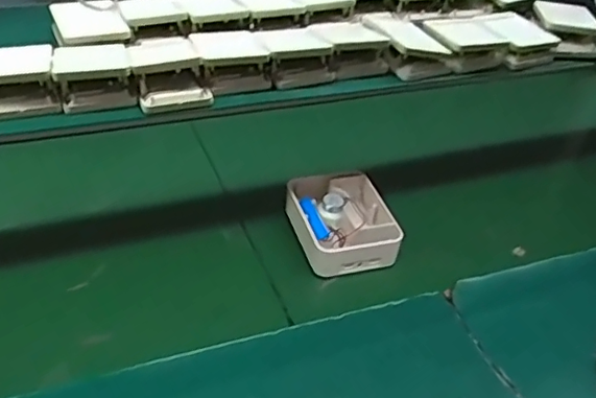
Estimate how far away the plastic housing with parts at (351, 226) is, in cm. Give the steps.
Edge pixels: (292, 228), (401, 228)
True span ≈ 12.3 cm
Span in the image = 401 - 292 = 109 px
Focal length ≈ 590 px
Distance from the camera = focal length · true span / span in the image = 590 · 12.3 / 109 = 66.6 cm
